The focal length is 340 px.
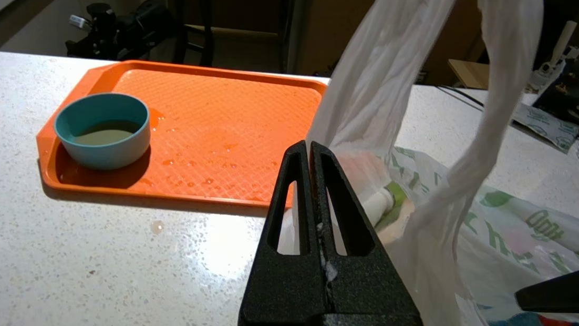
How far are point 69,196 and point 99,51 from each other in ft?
2.263

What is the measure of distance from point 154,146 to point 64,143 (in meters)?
0.112

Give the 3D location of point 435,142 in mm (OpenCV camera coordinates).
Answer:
(249, -35, 587)

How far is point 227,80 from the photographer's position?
0.622m

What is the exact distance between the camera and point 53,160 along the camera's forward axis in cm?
41.1

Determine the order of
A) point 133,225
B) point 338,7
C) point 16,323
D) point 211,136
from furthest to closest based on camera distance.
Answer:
point 338,7
point 211,136
point 133,225
point 16,323

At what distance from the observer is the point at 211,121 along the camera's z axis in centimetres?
53.4

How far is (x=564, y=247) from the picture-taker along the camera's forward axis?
0.426m

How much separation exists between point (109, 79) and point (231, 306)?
426 mm

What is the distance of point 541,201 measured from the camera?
1.701 feet

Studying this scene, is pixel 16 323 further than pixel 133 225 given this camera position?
No

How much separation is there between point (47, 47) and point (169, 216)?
979 millimetres

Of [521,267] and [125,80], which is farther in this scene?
[125,80]

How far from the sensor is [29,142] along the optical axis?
45.0 centimetres

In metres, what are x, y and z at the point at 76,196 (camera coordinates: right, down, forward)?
(-0.260, 0.041, 0.401)

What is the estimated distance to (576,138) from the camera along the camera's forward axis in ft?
2.126

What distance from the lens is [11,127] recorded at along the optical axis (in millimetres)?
466

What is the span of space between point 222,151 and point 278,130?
0.333 ft

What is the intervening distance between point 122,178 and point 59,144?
93 mm

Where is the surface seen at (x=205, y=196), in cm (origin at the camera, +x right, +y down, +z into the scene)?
(-10.6, 4.2, 42.3)

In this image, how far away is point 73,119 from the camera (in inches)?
17.43

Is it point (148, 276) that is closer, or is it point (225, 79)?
point (148, 276)

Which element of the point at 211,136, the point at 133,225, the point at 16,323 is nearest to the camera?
the point at 16,323
